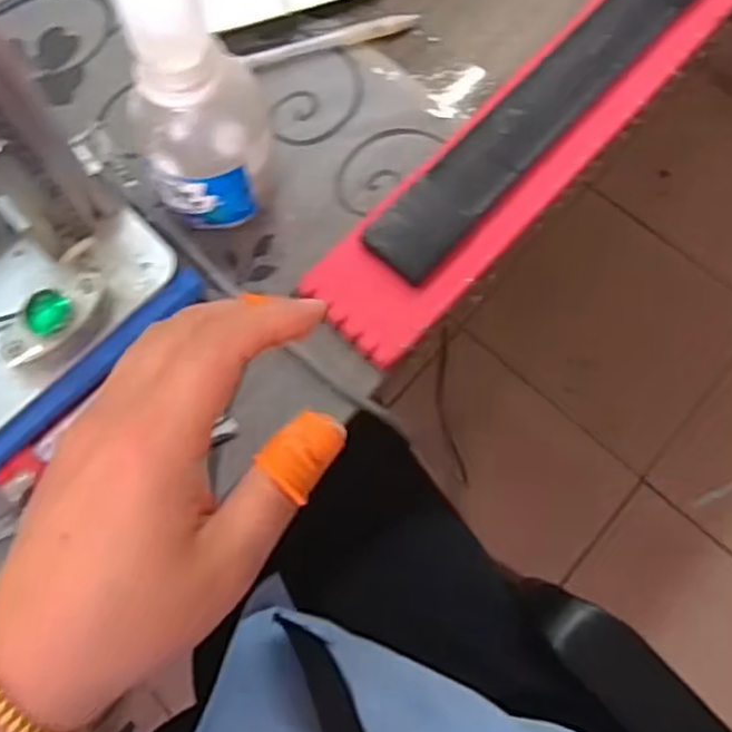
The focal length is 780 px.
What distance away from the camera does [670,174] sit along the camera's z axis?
1.17 m

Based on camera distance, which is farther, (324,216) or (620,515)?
(620,515)

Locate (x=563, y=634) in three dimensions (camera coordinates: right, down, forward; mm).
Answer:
(104, 138, 451)

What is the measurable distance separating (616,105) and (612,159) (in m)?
0.76

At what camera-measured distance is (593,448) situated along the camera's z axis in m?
1.05

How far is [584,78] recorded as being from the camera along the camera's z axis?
44.3 cm

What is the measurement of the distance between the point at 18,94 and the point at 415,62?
250mm

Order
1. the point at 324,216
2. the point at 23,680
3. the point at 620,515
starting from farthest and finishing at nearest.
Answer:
the point at 620,515 > the point at 324,216 > the point at 23,680

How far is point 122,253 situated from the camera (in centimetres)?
40.6

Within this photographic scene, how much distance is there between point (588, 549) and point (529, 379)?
0.717 ft

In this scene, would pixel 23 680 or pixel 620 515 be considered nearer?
pixel 23 680

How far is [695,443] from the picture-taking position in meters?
1.06

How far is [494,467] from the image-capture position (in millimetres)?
1044

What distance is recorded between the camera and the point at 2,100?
0.982 ft

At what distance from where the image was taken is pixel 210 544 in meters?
0.26

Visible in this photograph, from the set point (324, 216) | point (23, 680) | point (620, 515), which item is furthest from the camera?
point (620, 515)

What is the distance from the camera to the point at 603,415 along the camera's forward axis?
1057 millimetres

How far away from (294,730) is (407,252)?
0.23m

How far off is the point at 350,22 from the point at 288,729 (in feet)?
1.29

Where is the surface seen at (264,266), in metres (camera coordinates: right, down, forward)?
(-0.058, -0.059, 0.432)

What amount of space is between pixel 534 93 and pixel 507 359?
65.9 centimetres

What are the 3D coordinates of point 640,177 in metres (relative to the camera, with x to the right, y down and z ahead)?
(0.411, -0.294, 1.169)
